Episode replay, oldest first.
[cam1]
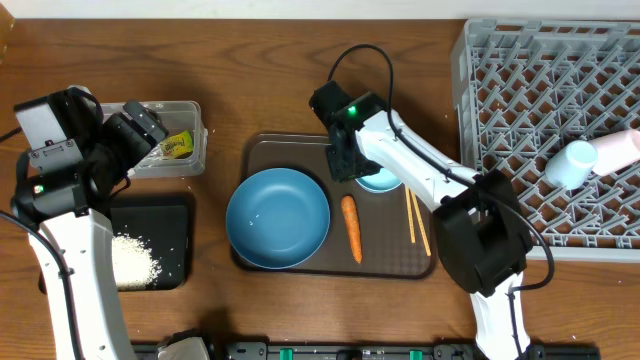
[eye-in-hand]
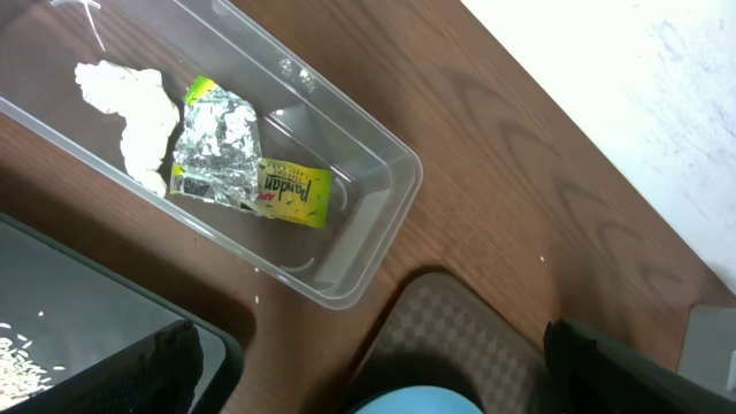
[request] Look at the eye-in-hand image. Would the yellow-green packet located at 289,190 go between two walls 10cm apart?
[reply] yes
